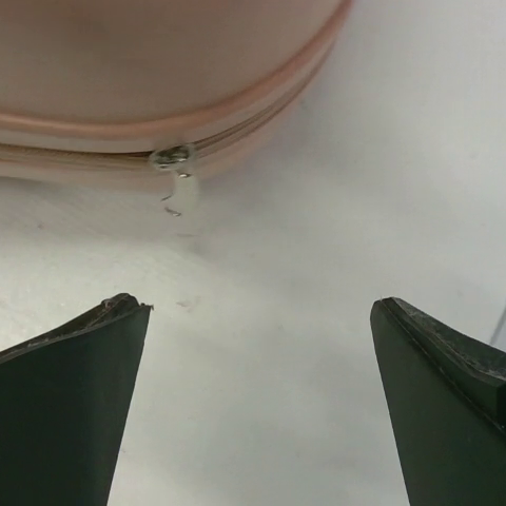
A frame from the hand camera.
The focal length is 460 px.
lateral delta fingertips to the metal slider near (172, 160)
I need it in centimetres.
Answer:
3.2 left
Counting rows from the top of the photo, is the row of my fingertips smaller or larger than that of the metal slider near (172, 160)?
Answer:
larger
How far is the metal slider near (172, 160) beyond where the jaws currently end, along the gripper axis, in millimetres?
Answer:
54
